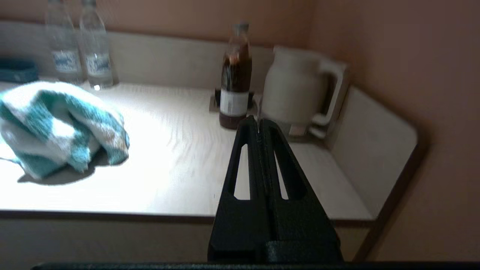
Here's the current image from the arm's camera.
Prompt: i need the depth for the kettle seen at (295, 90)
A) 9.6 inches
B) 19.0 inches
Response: B

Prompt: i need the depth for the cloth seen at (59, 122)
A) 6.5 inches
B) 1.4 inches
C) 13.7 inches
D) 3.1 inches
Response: C

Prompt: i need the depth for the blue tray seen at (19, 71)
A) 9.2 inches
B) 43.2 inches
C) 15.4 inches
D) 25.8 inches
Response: D

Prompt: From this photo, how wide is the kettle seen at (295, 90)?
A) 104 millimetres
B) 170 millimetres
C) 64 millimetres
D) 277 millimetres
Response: B

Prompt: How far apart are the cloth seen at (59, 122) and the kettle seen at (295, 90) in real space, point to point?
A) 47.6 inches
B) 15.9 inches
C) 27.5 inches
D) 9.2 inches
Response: B

